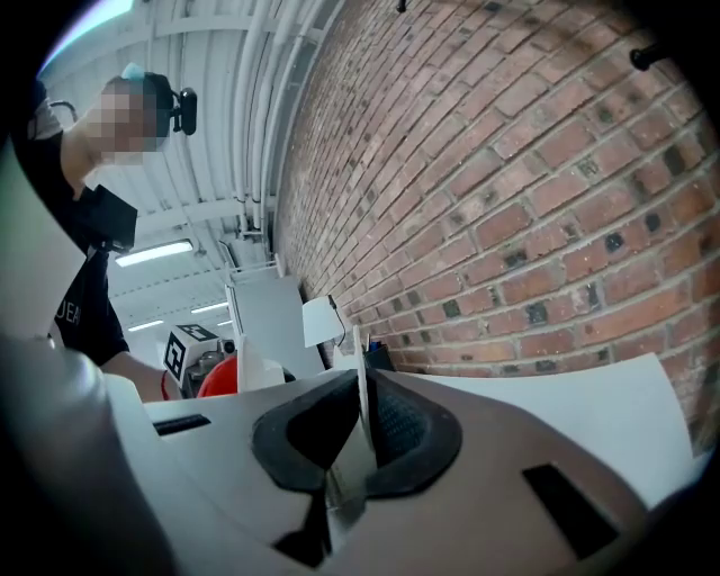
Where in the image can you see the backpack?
(362, 422)

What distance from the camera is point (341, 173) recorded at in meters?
0.631

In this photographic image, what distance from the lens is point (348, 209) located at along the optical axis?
652 millimetres

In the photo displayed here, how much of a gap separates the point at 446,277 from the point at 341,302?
60.3 cm

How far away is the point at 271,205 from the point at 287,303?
1.556 metres

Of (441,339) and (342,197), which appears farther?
(342,197)

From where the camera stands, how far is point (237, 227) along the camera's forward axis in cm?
235.9

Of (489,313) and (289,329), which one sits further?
(289,329)

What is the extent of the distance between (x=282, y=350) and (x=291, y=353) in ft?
0.239

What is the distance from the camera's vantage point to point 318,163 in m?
0.768

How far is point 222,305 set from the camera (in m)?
3.889

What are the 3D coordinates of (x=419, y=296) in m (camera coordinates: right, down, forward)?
(0.161, 0.024, 0.461)

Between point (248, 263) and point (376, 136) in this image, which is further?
point (248, 263)

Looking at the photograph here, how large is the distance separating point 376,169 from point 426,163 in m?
0.190

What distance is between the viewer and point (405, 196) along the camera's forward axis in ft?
1.372

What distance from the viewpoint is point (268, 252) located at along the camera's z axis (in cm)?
273.9

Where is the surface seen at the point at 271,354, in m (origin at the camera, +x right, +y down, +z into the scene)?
(-0.660, 0.493, 1.117)

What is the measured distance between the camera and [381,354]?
0.545 metres
